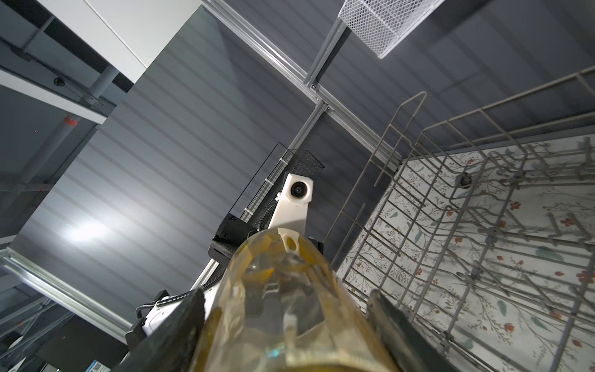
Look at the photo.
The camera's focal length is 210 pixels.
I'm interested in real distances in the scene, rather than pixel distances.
**How far is the spot at 446,108 to the spot at 422,174? Roughly is fine.**
20 cm.

**Please compute the straight-line distance between the spot at 184,126 and the spot at 388,33. Roughly is fine.**
66 cm.

**Which one is more in the foreground, the spot at 71,199 or the spot at 388,33?**
The spot at 388,33.

**Estimate the distance from the camera to the spot at 446,108. Roughly is fine.**
53 cm.

**From the camera, how far is the spot at 158,222? Roughly is fine.**
72 cm.

